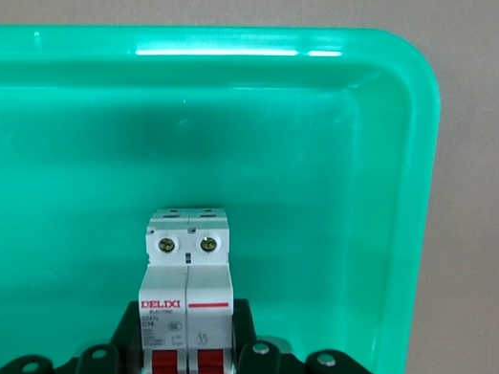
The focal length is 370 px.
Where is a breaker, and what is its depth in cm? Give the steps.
Location: (185, 296)
Edge pixels: (139, 306), (232, 306)
Size in pixels = 232 − 139 = 93 px
Physical size ≈ 3.6 cm
Depth = focal length × physical size / size in pixels = 370 × 3.6 / 93 = 14.3 cm
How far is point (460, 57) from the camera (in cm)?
18.7
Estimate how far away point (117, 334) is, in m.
0.131
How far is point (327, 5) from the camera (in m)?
0.181
